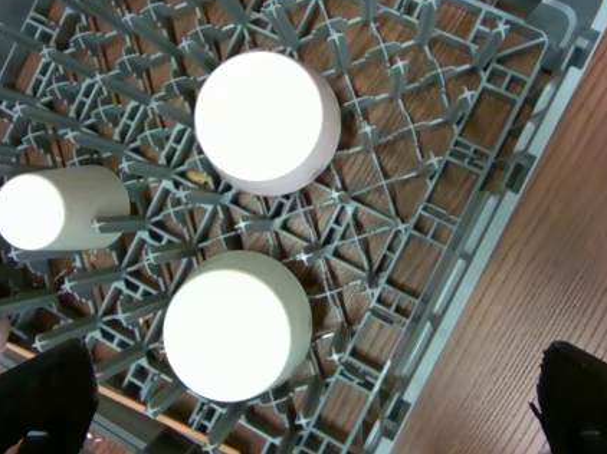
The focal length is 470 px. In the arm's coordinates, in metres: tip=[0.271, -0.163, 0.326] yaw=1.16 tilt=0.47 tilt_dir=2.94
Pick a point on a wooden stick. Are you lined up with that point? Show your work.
Wooden stick: pixel (133, 404)
Spot straight below the gripper: (353, 244)
Error right in the picture ≈ -0.196 m
Error up in the picture ≈ -0.146 m
Picture right, in the arm's axes = (cos(yaw), sin(yaw)) = (cos(1.16), sin(1.16)) = (0.399, 0.917)
Picture up, in the arm's axes = (-sin(yaw), cos(yaw)) = (-0.917, 0.399)
Move = error right × picture right + error up × picture up = -0.196 × (0.399, 0.917) + (-0.146) × (-0.917, 0.399) = (0.056, -0.238) m
Goal = tip + move = (0.271, -0.163) + (0.056, -0.238) = (0.327, -0.401) m
Distance to move = √(0.056² + (-0.238)²) = 0.244 m
Lined up (within 0.02 m)? 0.244 ≥ 0.02, so no
